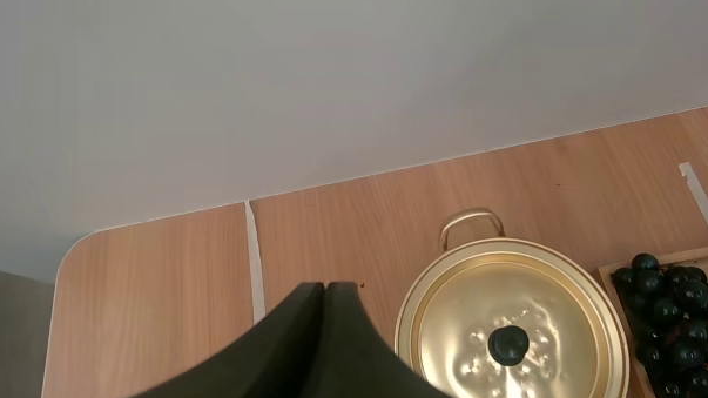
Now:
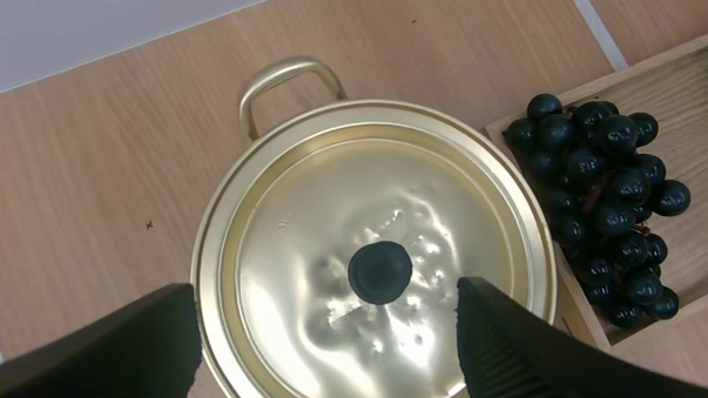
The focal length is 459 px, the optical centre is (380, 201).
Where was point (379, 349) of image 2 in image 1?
[498, 394]
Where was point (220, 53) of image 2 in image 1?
[424, 186]
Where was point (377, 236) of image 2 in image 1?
[510, 323]
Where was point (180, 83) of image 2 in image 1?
[396, 202]
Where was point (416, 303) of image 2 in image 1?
[527, 371]
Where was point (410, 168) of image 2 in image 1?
[537, 286]
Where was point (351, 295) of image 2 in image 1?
[487, 355]
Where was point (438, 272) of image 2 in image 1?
[545, 356]
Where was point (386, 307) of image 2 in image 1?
[507, 368]
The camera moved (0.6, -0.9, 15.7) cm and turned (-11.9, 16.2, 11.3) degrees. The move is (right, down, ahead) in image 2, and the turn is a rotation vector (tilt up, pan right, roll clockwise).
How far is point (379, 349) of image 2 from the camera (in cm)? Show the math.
In image 1: (498, 394)
Lens distortion: small
With the camera's turn undone = (498, 394) rotated by (11.9, -16.2, -11.3) degrees = (386, 273)
Parallax in y = 273 - 349 = -76 px
Pixels from centre = 273 - 201 = 72 px
Depth = (focal length * move down - pixels from centre * move ahead) / parallax = (459 * (-0.9) - 72 * 15.7) / (-76) = (-413.1 - 1130.4) / (-76) = -1543.5 / (-76) = 20.3 cm
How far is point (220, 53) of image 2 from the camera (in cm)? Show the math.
In image 1: (424, 186)
Lens distortion: small
With the camera's turn undone = (424, 186) rotated by (11.9, -16.2, -11.3) degrees = (279, 92)
Parallax in x = 279 - 220 = 59 px
Pixels from centre = 279 - 380 = -101 px
Depth = (focal length * move right - pixels from centre * move ahead) / parallax = (459 * 0.6 - (-101) * 15.7) / 59 = (275.4 - (-1585.7)) / 59 = 1861.1 / 59 = 31.5 cm
